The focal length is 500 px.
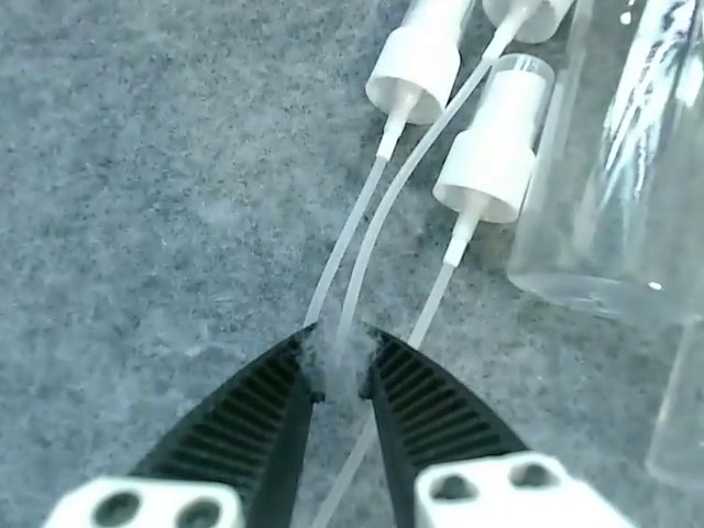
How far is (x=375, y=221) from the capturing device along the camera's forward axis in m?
0.15

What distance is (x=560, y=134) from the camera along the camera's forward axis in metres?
0.12

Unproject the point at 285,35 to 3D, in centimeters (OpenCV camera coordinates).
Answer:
(-2.1, -7.4, 16.2)

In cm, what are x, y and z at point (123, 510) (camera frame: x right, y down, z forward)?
(-3.4, 3.7, 7.4)

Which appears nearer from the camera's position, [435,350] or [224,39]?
[435,350]

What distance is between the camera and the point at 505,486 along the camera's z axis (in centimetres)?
7.5

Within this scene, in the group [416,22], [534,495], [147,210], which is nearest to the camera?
[534,495]

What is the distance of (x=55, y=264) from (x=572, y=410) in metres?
0.16

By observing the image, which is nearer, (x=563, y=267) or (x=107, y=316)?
(x=563, y=267)

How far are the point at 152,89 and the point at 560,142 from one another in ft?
0.42

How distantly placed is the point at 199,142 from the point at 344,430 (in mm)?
99

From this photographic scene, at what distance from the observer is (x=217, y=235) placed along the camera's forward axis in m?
0.15

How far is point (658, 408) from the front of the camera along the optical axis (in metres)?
0.13

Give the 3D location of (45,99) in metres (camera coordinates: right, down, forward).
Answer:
(-0.105, -0.056, 0.171)

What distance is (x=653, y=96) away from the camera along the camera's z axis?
0.367ft

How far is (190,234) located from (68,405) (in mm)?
62

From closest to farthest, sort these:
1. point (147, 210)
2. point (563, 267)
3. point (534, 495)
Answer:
point (534, 495) → point (563, 267) → point (147, 210)

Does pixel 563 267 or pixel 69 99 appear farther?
pixel 69 99

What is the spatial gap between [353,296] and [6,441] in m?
0.12

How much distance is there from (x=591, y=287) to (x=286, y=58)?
114 mm

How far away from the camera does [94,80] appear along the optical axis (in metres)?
0.17

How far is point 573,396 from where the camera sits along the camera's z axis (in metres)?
0.13

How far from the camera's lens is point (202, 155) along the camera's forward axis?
0.520 feet
